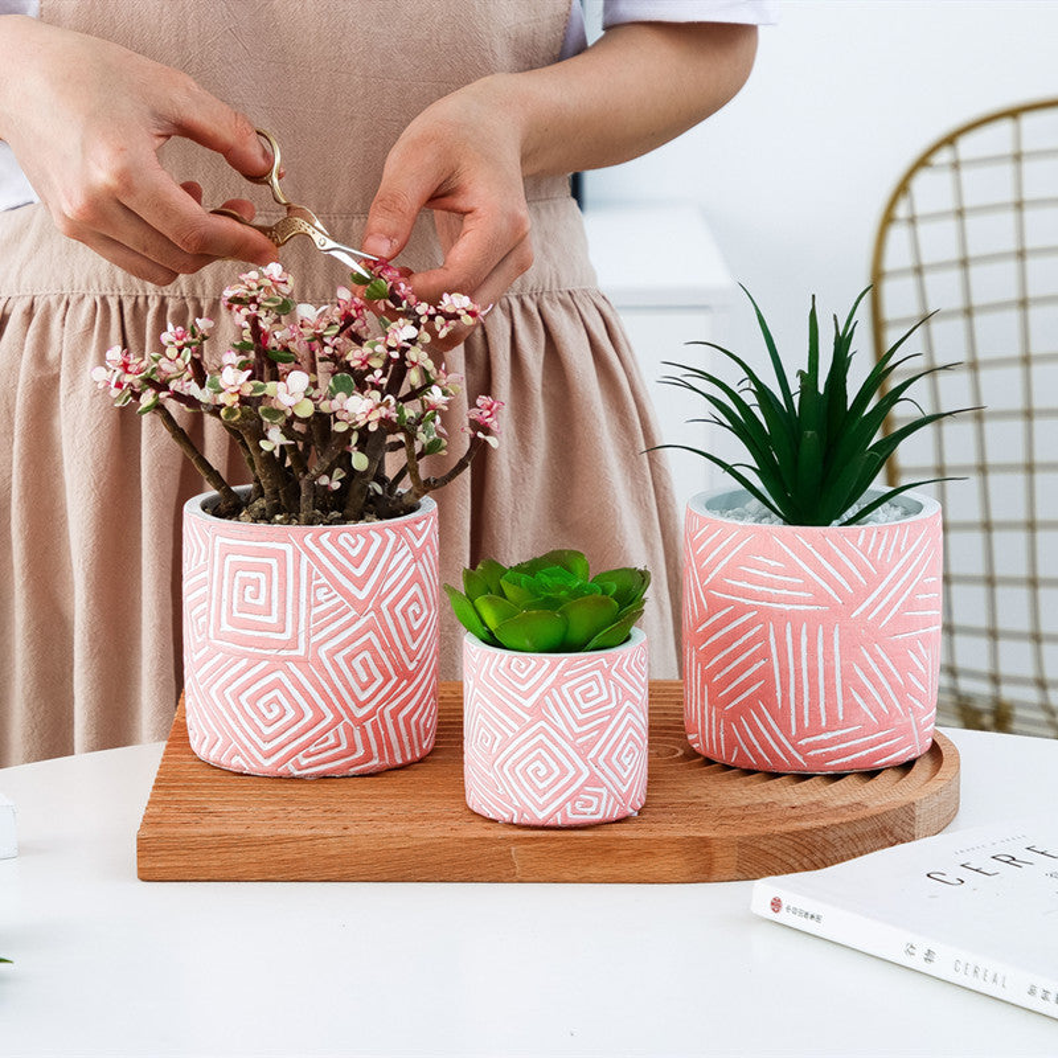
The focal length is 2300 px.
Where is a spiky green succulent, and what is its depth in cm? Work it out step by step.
Pixel: (812, 425)
Endpoints: (661, 380), (952, 414)
Span in pixels = sqrt((952 - 661)**2 + (414 - 380)**2) = 293 px
Physical span ~ 13.7 cm
Distance = focal length * physical span / span in pixels = 2300 * 13.7 / 293 = 107.5 cm
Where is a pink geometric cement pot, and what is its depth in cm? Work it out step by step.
Pixel: (311, 642)
Endpoints: (187, 504), (414, 758)
Span in pixels = sqrt((414 - 187)**2 + (758 - 504)**2) = 341 px
Physical span ~ 15.7 cm
Distance = focal length * physical span / span in pixels = 2300 * 15.7 / 341 = 105.9 cm
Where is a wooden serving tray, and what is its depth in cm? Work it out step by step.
Pixel: (480, 848)
Endpoints: (143, 828), (956, 808)
Span in pixels = sqrt((956 - 143)**2 + (828 - 808)**2) = 813 px
Physical span ~ 36.1 cm
Distance = focal length * physical span / span in pixels = 2300 * 36.1 / 813 = 102.1 cm
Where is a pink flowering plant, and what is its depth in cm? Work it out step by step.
Pixel: (315, 398)
Endpoints: (93, 374), (501, 406)
Span in pixels = sqrt((501 - 93)**2 + (406 - 374)**2) = 409 px
Physical span ~ 18.8 cm
Distance = focal length * physical span / span in pixels = 2300 * 18.8 / 409 = 105.7 cm
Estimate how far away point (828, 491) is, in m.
1.074
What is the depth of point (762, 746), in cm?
108.4
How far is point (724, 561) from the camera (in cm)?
107.8
